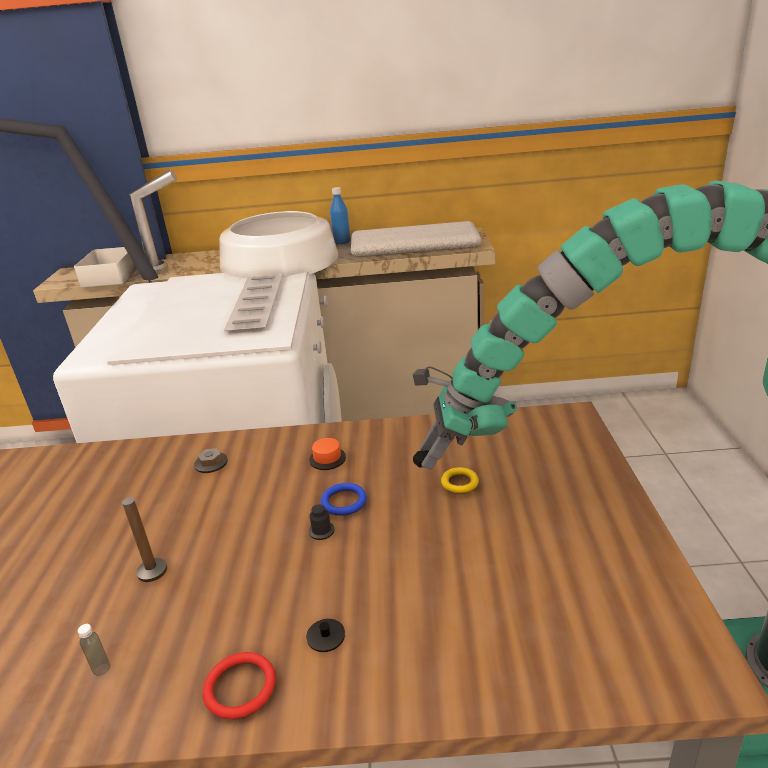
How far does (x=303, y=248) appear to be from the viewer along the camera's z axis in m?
2.25

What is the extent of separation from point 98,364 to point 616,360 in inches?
86.06

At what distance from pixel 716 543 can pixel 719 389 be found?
822 mm

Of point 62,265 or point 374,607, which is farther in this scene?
point 62,265

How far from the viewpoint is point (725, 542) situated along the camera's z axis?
2.17 metres

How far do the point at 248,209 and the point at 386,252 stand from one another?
624mm

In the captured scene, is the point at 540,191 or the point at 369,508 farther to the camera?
the point at 540,191

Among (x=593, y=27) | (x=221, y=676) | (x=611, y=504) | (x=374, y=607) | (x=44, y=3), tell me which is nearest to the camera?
(x=221, y=676)

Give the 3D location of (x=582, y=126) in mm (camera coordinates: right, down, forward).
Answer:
(747, -969, 2453)

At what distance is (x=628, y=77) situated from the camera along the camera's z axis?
7.858 feet

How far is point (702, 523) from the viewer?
2.26m

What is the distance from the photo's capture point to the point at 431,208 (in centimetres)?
260.4

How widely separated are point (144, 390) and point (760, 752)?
1.72 metres

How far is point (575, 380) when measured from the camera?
300.7cm

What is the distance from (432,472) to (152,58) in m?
1.90

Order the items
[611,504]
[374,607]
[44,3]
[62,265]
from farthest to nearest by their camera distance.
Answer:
[62,265] > [44,3] > [611,504] > [374,607]

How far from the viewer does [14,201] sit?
2444 mm

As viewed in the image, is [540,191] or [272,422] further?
[540,191]

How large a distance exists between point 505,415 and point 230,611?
563 mm

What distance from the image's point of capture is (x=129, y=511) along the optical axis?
1.08m

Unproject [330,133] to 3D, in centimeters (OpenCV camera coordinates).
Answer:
(-20.2, -94.6, 246.1)

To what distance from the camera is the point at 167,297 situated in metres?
2.15

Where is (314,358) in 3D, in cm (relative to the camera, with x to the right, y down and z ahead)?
(-22.3, -8.2, 209.5)
